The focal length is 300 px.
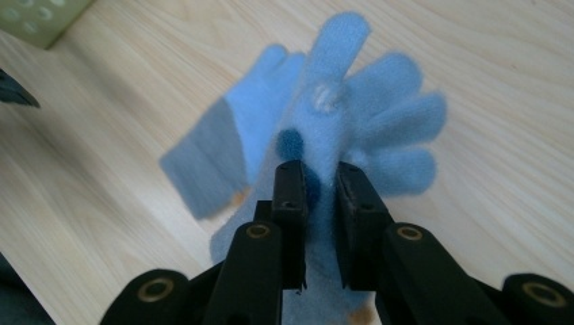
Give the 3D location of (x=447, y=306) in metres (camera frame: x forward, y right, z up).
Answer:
(0.047, 0.026, -0.023)

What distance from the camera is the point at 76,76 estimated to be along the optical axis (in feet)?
0.823

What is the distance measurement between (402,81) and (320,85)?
2.8 cm

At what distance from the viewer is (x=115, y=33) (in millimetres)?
252

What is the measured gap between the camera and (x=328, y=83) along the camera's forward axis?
3.61 inches

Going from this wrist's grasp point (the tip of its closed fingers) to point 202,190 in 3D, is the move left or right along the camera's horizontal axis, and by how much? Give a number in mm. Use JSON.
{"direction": "left", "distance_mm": 66}

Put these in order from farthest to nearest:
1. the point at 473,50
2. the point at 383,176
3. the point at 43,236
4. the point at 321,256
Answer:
1. the point at 43,236
2. the point at 473,50
3. the point at 383,176
4. the point at 321,256

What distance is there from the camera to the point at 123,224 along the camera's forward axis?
8.71 inches

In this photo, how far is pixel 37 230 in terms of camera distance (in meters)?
0.231

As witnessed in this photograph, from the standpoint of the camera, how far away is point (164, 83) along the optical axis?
0.236 metres

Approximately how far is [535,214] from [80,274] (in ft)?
1.038

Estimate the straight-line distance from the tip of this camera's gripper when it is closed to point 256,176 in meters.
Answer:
0.093

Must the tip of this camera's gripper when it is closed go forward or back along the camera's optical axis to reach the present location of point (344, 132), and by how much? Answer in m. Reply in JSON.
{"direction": "back", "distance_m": 0.020}

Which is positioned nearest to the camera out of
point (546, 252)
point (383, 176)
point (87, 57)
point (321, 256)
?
point (321, 256)

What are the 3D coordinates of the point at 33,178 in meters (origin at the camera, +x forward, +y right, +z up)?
(0.240, -0.208, -0.013)

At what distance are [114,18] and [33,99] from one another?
0.111 meters

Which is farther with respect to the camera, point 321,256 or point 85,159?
point 85,159

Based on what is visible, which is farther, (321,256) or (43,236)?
(43,236)

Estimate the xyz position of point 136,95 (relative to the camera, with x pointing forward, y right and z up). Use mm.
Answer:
(239, -123, 54)

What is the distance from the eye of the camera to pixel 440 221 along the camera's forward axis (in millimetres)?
190

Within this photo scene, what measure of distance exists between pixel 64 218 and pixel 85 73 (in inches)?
4.80

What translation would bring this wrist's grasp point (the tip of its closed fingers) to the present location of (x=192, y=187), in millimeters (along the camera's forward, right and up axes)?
(88, -73, -11)

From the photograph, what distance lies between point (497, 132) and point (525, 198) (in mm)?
45

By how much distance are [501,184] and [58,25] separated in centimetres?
36.2

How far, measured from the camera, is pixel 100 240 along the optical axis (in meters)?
0.222

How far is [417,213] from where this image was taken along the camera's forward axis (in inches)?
7.58

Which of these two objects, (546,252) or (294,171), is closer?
(294,171)
